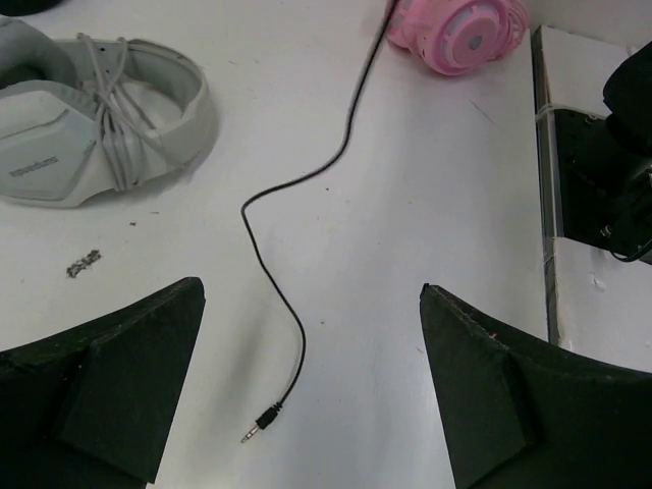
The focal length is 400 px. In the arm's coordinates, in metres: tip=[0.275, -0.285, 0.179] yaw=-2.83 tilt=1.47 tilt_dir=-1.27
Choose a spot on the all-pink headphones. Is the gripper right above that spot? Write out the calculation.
All-pink headphones: pixel (455, 35)
Spot straight below the gripper: (291, 398)
Gap right in the picture ≈ 0.158 m
Gap up in the picture ≈ 0.373 m
Picture right, in the arm's axes = (cos(yaw), sin(yaw)) = (cos(-2.83), sin(-2.83)) = (-0.952, -0.307)
Picture up, in the arm's axes = (-sin(yaw), cos(yaw)) = (0.307, -0.952)
Move = gap right · picture right + gap up · picture up = 0.158 · (-0.952, -0.307) + 0.373 · (0.307, -0.952) = (-0.036, -0.404) m
Target = tip + move = (0.275, -0.285) + (-0.036, -0.404) = (0.239, -0.689) m
Length of the move = √((-0.036)² + (-0.404)²) = 0.406 m
Lined up (within 0.02 m)? 0.406 ≥ 0.02, so no
